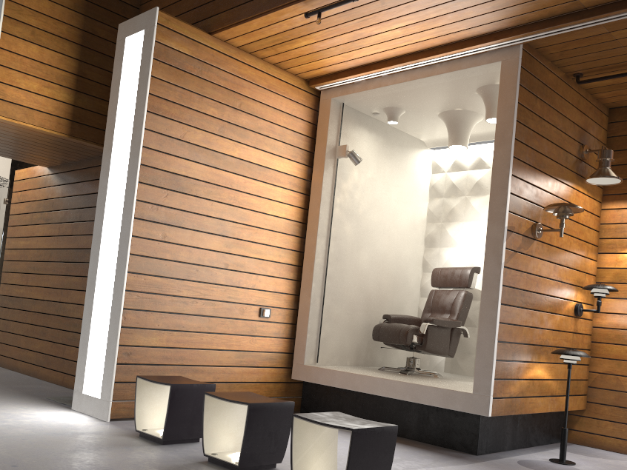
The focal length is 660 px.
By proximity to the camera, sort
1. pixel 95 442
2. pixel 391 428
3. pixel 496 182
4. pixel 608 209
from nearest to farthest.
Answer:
pixel 391 428
pixel 95 442
pixel 496 182
pixel 608 209

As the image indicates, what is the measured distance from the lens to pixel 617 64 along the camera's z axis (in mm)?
5088

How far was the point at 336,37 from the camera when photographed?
5.19 m

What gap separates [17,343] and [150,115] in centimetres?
357

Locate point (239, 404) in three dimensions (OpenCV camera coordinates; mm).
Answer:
(-457, 1039, 3970)

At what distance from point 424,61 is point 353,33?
63cm

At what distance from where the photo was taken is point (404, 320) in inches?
250

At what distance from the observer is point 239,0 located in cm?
519

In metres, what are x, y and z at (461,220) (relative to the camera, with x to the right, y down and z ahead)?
(1.56, -0.15, 6.90)

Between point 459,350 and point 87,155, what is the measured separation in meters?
4.14

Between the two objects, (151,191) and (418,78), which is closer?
(151,191)

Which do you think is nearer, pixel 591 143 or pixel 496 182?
pixel 496 182

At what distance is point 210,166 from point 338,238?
145 cm

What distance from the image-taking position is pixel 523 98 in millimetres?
4866

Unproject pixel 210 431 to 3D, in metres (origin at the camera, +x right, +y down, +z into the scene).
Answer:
(-0.61, 1.16, 3.79)

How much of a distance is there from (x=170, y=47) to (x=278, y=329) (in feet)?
8.19

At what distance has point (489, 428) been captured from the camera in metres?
4.83

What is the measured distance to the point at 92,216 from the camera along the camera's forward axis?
6345 mm

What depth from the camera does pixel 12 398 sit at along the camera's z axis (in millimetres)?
5296

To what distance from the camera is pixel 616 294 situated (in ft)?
18.7

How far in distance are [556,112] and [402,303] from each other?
8.31 feet

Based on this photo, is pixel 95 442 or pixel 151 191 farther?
pixel 151 191

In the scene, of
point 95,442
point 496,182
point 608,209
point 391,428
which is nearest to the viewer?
point 391,428
